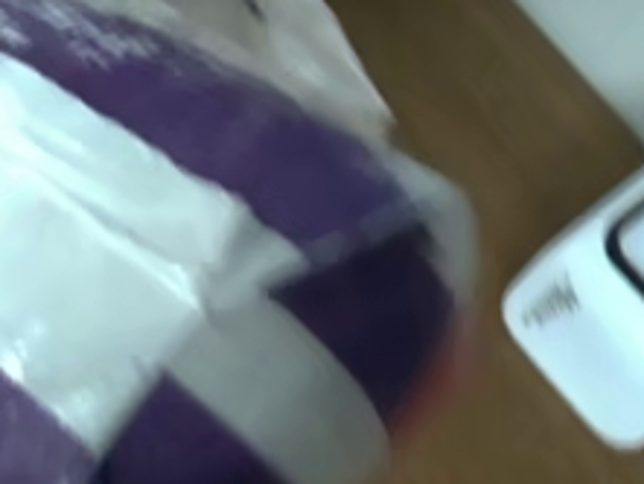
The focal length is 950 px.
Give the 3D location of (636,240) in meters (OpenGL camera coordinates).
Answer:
(0.132, 0.000, -0.410)

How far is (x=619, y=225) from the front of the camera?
1.353ft

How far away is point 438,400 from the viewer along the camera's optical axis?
1.407 ft

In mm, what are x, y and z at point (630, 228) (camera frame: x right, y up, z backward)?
(130, 5, -412)

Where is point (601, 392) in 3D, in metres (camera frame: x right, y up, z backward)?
(0.122, -0.067, -0.421)

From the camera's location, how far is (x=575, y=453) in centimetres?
43.2

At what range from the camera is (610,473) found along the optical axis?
430 mm

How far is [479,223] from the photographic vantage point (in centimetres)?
48.3

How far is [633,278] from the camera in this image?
40.4 cm

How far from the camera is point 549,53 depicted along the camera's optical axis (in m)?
0.55

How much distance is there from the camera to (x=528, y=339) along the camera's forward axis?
445mm

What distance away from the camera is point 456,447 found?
42.2 centimetres
